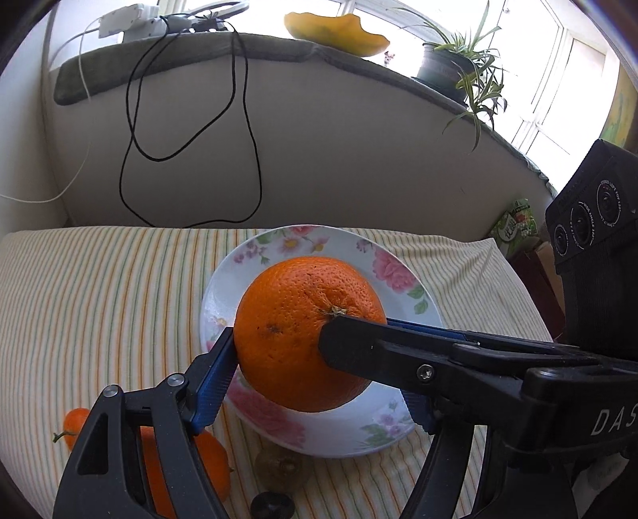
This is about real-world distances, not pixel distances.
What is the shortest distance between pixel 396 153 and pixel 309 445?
461 mm

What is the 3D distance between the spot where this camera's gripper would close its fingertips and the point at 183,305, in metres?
0.10

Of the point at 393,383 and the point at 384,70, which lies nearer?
the point at 393,383

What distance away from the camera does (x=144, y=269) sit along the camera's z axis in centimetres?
17.2

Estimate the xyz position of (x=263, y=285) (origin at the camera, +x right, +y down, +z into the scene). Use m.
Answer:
(-0.021, 0.008, 0.098)

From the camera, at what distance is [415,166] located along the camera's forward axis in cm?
44.3

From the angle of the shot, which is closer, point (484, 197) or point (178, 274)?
point (178, 274)

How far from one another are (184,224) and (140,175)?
0.431 feet

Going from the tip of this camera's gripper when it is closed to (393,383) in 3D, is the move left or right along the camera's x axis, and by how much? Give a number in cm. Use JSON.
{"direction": "right", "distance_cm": 2.3}

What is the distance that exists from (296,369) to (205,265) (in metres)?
0.14

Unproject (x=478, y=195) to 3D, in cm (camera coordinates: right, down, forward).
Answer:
(45.0, -19.3, 54.3)

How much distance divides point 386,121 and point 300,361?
411mm

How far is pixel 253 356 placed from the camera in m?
0.09

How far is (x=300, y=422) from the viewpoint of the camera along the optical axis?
11.7 centimetres

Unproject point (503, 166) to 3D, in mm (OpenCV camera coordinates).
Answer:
(506, -264, 472)

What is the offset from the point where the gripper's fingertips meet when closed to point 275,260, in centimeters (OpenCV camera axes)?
(-3.0, -3.9, 6.1)

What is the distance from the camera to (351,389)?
3.48 inches

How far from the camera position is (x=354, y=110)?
33.2 cm

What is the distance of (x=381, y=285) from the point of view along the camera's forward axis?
0.677 feet

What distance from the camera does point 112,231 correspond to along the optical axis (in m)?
0.18

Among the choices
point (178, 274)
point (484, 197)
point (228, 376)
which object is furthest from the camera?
point (484, 197)

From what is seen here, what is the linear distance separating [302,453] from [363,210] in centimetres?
47.4

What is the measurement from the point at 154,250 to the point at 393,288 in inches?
8.47

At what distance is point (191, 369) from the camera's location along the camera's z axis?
0.254ft

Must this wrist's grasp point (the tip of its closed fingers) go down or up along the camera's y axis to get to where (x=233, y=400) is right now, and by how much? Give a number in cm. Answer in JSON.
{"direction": "down", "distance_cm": 3.5}

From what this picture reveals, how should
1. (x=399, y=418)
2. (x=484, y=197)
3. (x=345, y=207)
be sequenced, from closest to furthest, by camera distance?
(x=399, y=418)
(x=345, y=207)
(x=484, y=197)

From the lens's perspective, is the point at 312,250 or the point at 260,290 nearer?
the point at 260,290
